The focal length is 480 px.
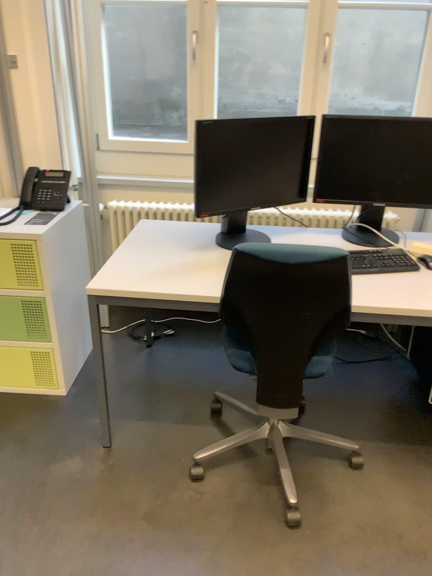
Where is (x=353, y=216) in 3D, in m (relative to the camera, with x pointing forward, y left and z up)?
(2.51, -0.73, 0.35)

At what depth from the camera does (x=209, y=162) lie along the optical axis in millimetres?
1810

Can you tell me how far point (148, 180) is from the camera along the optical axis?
111 inches

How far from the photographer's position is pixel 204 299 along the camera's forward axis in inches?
64.1

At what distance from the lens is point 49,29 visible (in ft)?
7.32

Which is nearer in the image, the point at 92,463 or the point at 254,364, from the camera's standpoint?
the point at 254,364

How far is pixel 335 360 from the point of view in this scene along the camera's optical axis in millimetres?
2572

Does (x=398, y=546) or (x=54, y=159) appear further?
(x=54, y=159)

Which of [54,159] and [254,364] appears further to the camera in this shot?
[54,159]

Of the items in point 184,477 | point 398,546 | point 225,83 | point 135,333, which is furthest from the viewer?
point 225,83

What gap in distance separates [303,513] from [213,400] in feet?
2.11

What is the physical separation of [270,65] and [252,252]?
3.40m

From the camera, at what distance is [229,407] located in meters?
2.13

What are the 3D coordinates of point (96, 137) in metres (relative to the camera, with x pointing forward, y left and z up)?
(2.81, 0.70, 0.85)

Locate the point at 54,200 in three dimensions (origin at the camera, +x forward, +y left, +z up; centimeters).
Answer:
(219, 74, 37)

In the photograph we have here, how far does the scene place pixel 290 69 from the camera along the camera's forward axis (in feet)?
14.1

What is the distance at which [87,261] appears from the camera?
2512 mm

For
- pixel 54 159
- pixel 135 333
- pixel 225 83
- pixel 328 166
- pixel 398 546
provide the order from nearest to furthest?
pixel 398 546 < pixel 328 166 < pixel 54 159 < pixel 135 333 < pixel 225 83

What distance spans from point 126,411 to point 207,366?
1.66 feet

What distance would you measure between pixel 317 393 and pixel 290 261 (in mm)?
1122

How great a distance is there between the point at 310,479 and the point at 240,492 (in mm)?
276

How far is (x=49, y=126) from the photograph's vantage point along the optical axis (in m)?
2.32

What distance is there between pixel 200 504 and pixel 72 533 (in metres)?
0.44
